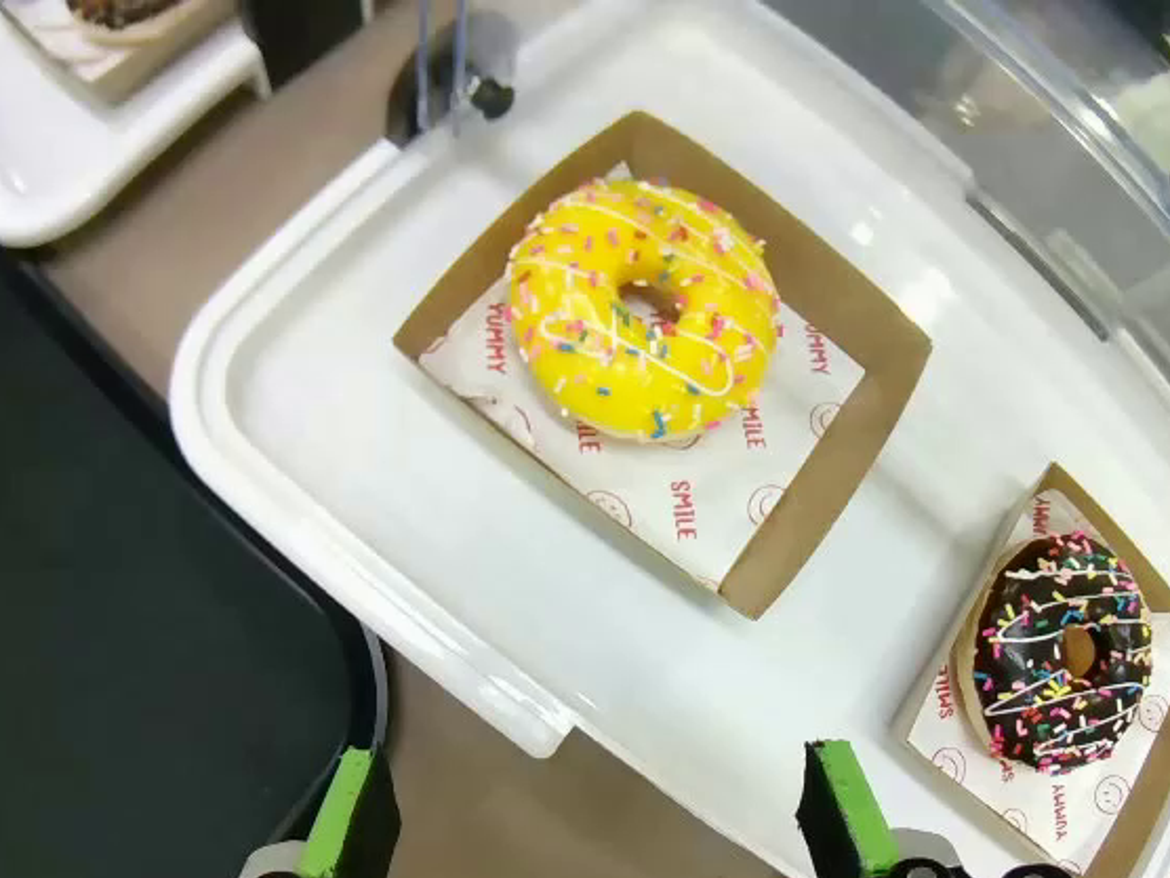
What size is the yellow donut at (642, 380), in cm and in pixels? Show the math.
Physical size ≈ 8.7 cm
Edge pixels: (510, 304), (775, 317)
Size in the image = √((775 - 510)² + (317 - 304)²) = 265 px
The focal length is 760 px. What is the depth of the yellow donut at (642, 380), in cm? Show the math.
Depth = focal length · physical size / size in the image = 760 · 8.7 / 265 = 25.0 cm
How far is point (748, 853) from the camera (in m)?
0.249
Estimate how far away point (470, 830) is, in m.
0.230
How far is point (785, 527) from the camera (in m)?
0.254
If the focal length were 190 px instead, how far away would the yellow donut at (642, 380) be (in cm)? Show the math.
Depth = focal length · physical size / size in the image = 190 · 8.7 / 265 = 6.2 cm
